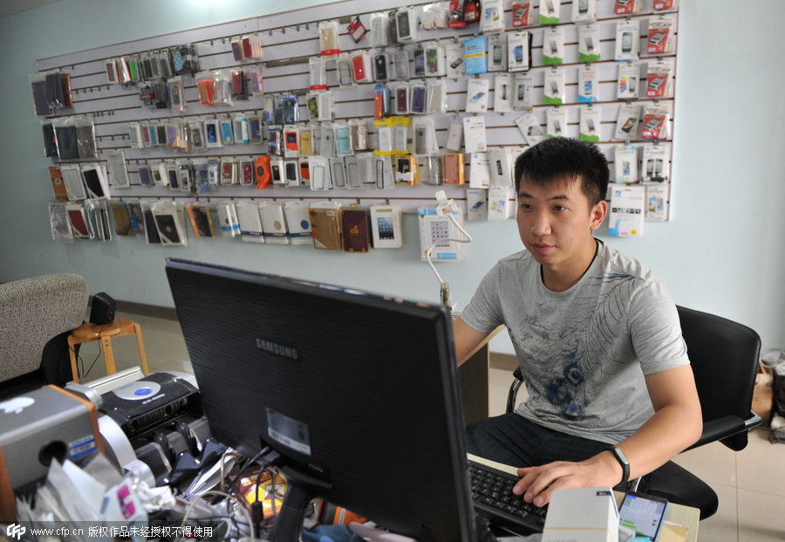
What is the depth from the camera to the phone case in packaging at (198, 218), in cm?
450.4
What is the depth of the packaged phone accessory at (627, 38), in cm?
280.9
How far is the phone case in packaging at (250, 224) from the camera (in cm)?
423.8
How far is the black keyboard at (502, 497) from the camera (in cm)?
101.6
